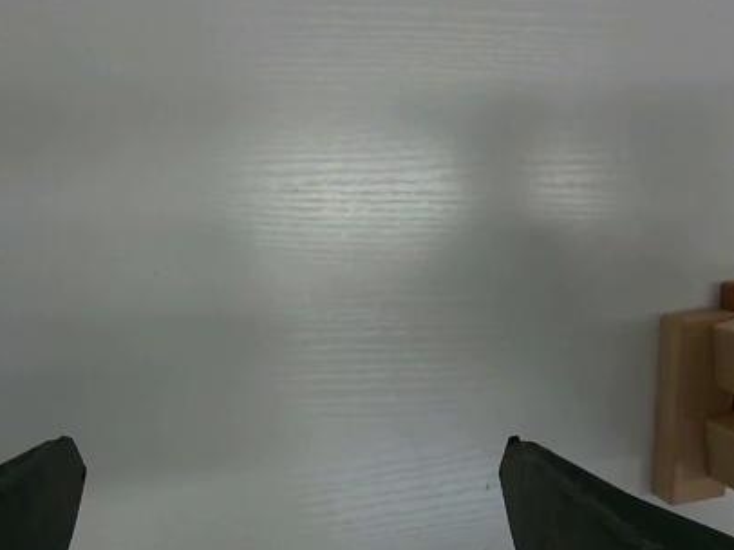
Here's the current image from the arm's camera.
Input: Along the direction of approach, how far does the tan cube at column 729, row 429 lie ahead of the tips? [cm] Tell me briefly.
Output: Approximately 9.4 cm.
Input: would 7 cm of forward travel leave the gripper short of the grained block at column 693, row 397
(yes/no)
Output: yes
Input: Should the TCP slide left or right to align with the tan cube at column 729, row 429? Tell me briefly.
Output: Right, I think.
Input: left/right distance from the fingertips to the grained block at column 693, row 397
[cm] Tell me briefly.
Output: Should be 17.6 cm to the right.
